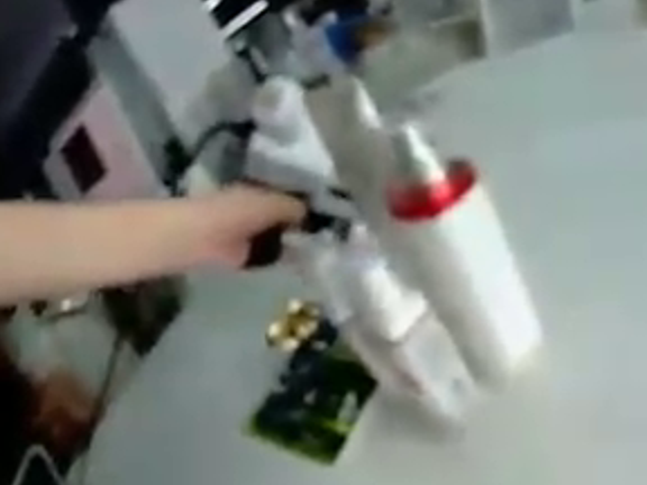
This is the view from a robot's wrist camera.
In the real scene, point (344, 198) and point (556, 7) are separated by 1.712 m, point to point.
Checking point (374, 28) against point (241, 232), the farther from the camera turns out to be point (374, 28).
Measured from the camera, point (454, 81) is 0.966 m away.
